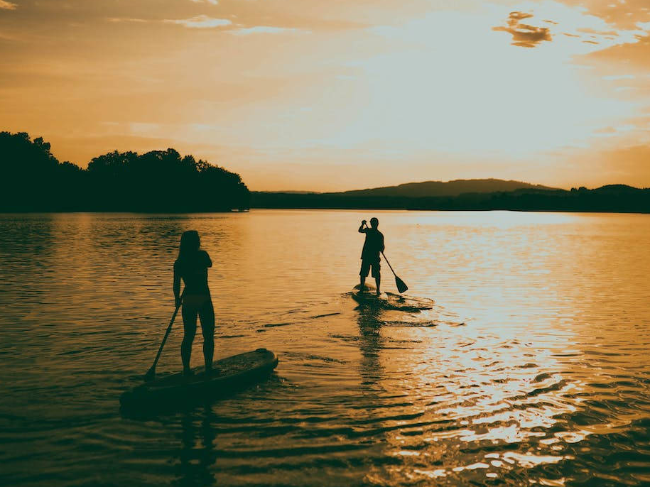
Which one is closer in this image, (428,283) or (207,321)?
(207,321)

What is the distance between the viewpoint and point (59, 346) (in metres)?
14.3

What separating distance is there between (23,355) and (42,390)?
303cm

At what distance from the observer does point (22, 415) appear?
9464 millimetres

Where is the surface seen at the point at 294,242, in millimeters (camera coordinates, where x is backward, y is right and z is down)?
(-60089, -2762, -36)

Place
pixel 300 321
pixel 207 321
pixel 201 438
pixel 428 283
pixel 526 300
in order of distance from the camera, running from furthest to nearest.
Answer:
pixel 428 283, pixel 526 300, pixel 300 321, pixel 207 321, pixel 201 438

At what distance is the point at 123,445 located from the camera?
823 centimetres

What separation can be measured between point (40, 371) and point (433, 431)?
24.6 ft

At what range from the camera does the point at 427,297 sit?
23329 millimetres

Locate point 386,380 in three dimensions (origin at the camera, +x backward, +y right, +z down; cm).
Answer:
(-1152, 111, 248)

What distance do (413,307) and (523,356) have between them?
7.23 metres

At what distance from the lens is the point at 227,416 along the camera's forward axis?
9492mm

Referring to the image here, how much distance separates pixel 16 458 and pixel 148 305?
12825 mm

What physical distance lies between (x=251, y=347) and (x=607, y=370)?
7499 mm

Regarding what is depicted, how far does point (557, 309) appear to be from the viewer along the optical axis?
2027 cm

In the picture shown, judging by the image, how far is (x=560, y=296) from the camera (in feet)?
76.9

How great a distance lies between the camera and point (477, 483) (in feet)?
22.8

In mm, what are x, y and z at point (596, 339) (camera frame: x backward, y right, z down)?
(-15322, 6610, 2346)

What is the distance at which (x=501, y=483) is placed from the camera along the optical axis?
696cm

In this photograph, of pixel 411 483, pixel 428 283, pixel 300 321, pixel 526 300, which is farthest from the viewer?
pixel 428 283

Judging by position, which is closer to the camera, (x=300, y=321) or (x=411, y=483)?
(x=411, y=483)

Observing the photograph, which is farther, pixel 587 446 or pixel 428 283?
pixel 428 283

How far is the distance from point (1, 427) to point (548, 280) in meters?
25.2
